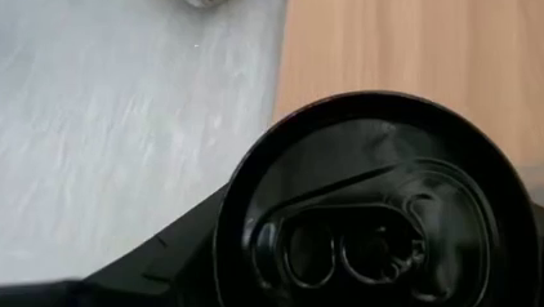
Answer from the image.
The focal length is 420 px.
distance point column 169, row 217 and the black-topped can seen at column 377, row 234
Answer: Taking depth into account, point column 169, row 217 and the black-topped can seen at column 377, row 234 are 21.8 centimeters apart.
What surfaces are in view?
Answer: Pale grey and light wood-look surfaces
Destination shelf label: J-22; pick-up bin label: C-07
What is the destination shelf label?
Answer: The destination shelf label is J-22.
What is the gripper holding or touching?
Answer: It appears to be holding a can with a black top and a pull tab.
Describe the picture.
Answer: A close view from above shows a can with a shiny black lid and pull tab, next to dark gripper parts, over a pale grey surface and a light wood-look one.
